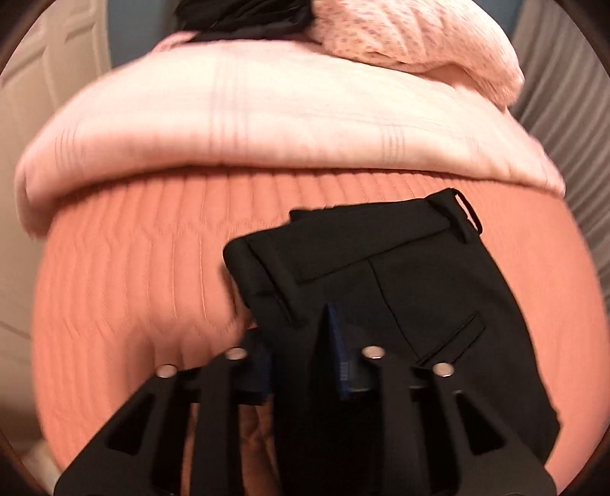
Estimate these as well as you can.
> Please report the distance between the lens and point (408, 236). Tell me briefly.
By my estimate, point (408, 236) is 6.2 inches from the camera.
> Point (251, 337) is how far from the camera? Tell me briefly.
Looking through the camera, point (251, 337) is about 3.7 inches away.
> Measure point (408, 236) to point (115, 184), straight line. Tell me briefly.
distance from point (408, 236) to point (115, 184) is roughly 10.0 inches
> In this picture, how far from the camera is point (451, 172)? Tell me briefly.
Looking through the camera, point (451, 172) is about 9.4 inches away.
